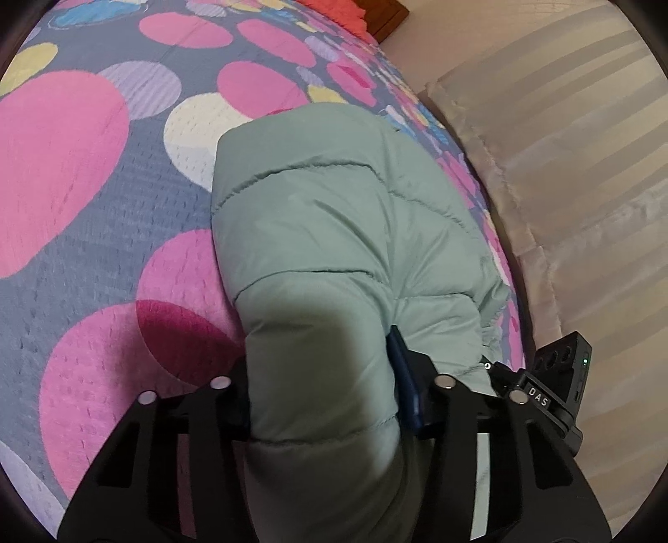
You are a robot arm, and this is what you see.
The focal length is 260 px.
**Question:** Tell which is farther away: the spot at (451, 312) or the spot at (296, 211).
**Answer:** The spot at (451, 312).

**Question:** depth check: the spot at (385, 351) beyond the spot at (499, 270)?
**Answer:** Nope.

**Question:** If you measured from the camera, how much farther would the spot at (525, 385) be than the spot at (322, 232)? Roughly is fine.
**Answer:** 29 millimetres.

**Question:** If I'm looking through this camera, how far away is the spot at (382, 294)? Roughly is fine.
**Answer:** 108 millimetres.

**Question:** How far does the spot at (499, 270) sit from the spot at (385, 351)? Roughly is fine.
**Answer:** 532 millimetres.

